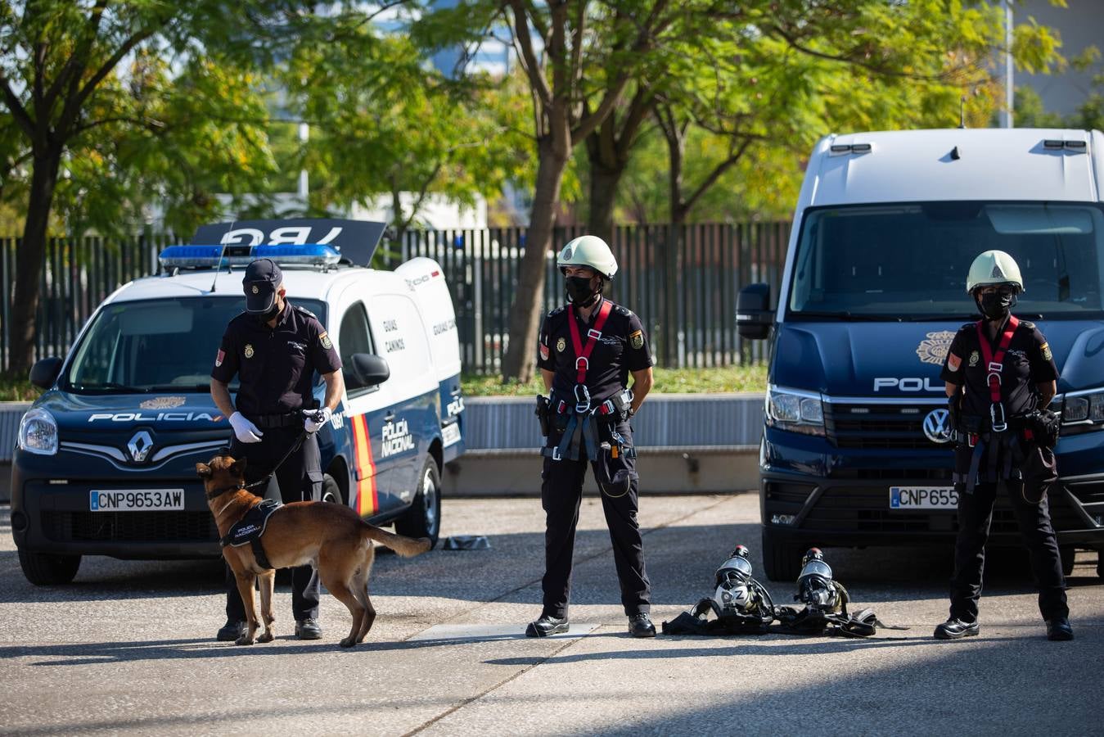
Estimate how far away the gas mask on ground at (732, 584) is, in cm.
1497.7
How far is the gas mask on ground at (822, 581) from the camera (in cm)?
1497.7
